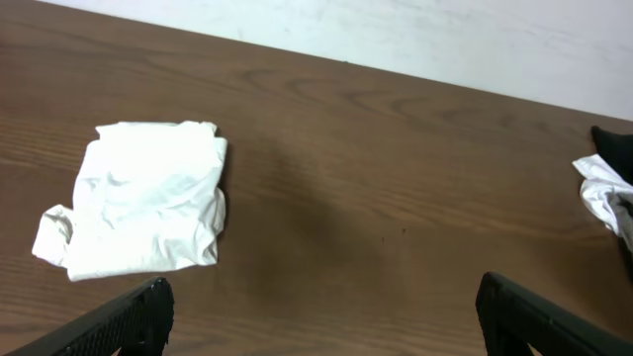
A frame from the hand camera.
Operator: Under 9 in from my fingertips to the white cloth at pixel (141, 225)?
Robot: No
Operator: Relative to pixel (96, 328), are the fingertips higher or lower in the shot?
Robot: Higher
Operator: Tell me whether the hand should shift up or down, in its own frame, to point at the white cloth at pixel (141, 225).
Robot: Down
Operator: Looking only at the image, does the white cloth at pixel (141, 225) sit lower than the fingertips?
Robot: No
